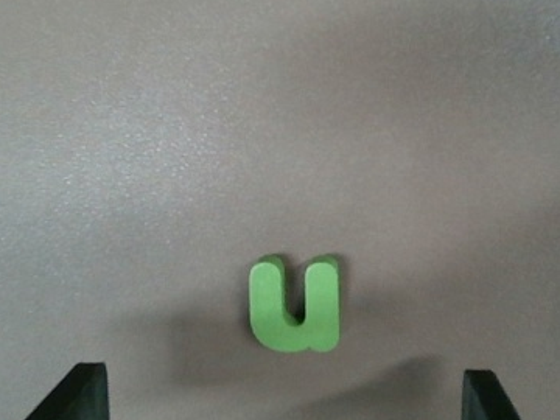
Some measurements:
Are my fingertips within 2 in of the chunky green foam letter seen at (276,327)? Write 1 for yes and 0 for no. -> 1
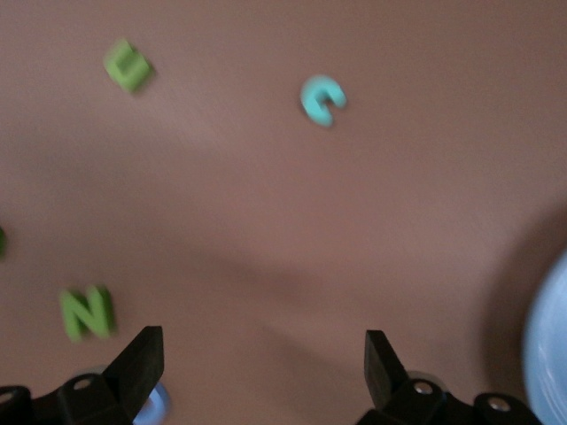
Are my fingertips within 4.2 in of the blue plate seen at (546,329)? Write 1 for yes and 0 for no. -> 0
